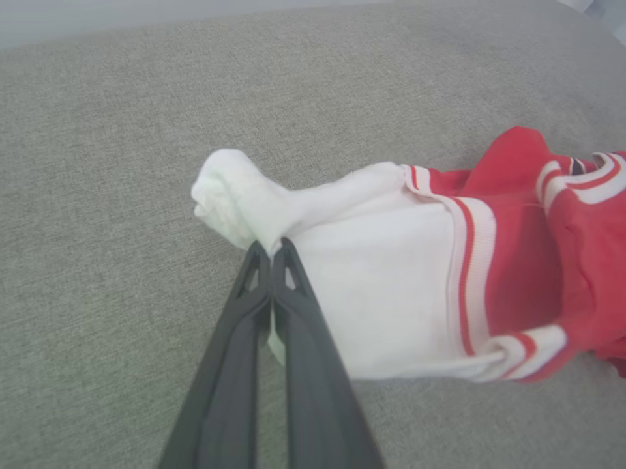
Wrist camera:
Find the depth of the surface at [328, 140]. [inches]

9 inches

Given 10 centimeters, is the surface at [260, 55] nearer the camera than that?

No

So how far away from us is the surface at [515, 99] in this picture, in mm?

287 millimeters

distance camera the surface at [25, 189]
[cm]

16 centimeters

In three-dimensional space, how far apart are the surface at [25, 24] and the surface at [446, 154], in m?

0.48 meters

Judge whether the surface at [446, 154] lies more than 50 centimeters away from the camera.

No

